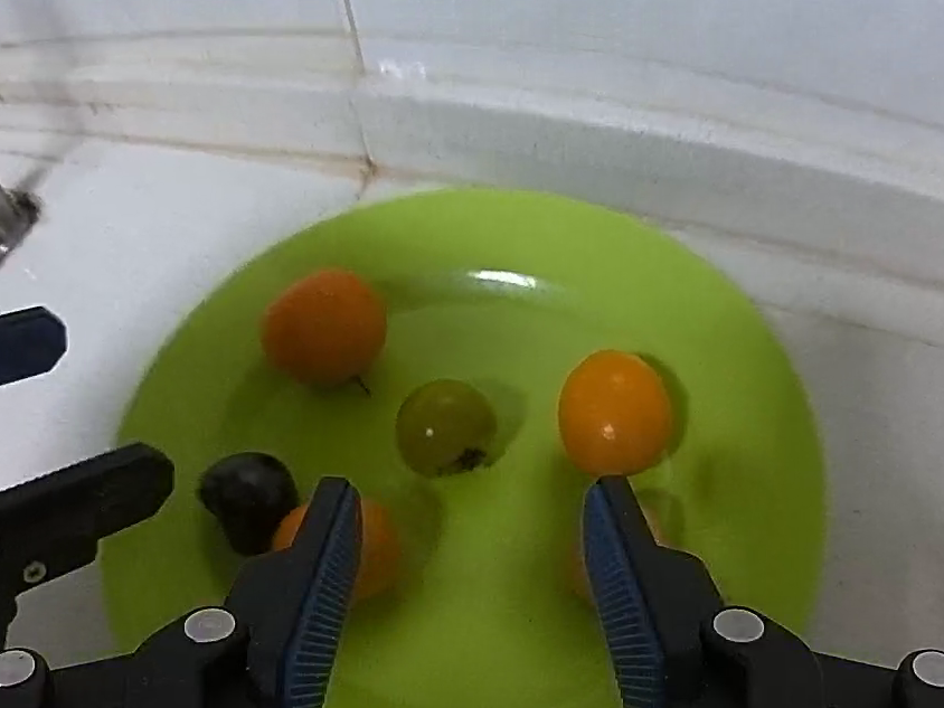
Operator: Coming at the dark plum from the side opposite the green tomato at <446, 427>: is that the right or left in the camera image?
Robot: Left.
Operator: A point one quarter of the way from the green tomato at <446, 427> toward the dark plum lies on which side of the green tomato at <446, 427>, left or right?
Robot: Left.
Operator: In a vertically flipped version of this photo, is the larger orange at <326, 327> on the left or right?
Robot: Left.
